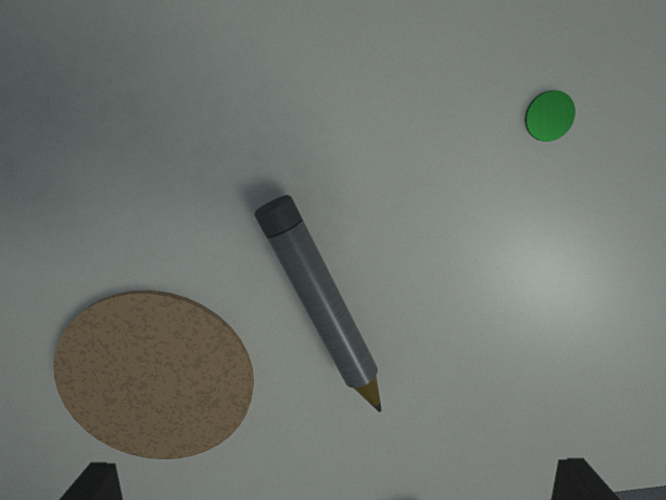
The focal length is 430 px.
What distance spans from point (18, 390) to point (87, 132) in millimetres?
143

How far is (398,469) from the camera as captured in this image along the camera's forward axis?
247mm

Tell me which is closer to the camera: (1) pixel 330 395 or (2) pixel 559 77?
(2) pixel 559 77

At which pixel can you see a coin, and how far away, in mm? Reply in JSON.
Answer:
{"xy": [549, 116], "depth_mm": 183}

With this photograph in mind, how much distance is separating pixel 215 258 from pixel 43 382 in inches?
4.59

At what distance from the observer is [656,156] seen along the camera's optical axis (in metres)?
0.192

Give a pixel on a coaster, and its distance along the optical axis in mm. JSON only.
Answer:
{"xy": [154, 374], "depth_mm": 217}

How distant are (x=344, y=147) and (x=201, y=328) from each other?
0.111 meters

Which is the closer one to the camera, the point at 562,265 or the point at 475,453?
the point at 562,265

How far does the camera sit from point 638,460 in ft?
0.819

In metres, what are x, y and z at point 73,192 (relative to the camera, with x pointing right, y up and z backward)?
(-0.116, 0.026, -0.190)

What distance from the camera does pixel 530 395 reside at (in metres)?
0.232

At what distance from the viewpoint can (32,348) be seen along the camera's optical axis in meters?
0.215

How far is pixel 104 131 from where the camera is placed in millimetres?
182

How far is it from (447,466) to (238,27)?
0.820ft

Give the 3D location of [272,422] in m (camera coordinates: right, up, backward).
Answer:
(-0.033, -0.094, -0.234)

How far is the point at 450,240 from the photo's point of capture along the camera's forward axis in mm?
202

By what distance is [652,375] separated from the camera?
0.756ft

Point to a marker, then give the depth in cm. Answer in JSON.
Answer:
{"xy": [319, 295], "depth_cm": 19.0}

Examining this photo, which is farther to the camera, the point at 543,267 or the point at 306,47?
the point at 543,267
